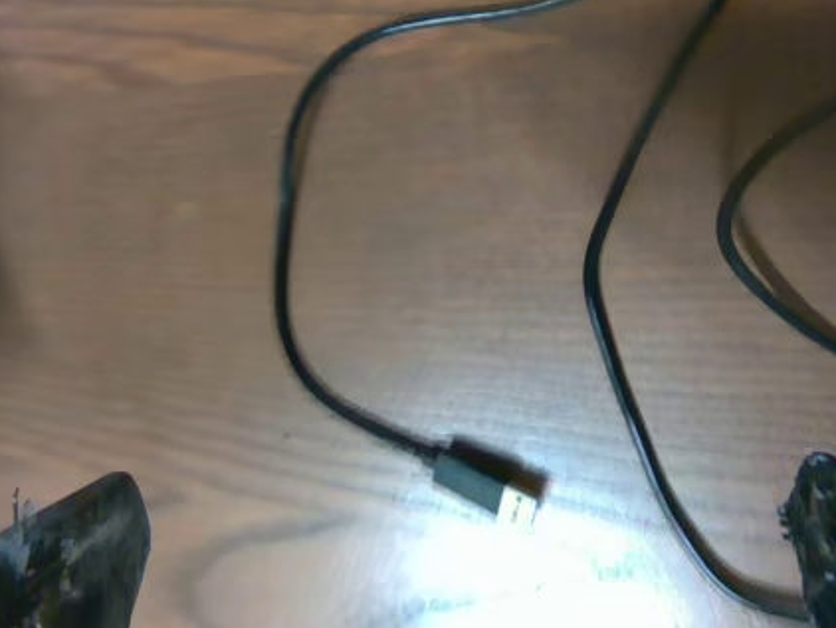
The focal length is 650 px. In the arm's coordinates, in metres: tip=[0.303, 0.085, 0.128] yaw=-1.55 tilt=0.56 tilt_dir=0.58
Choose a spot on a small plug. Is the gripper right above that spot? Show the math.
Small plug: pixel (480, 474)
Where the gripper would land: (574, 417)
Error right in the image ≈ -0.032 m
Error up in the image ≈ -0.022 m
Image right, in the arm's axes = (cos(yaw), sin(yaw)) = (cos(-1.55), sin(-1.55)) = (0.021, -1.000)
Image up, in the arm's axes = (-sin(yaw), cos(yaw)) = (1.000, 0.021)
Move = error right × image right + error up × image up = -0.032 × (0.021, -1.000) + (-0.022) × (1.000, 0.021) = (-0.023, 0.032) m
Goal = tip + move = (0.303, 0.085) + (-0.023, 0.032) = (0.280, 0.117) m
Distance to move = √((-0.023)² + 0.032²) = 0.039 m
Lined up (within 0.02 m)? 0.039 ≥ 0.02, so no
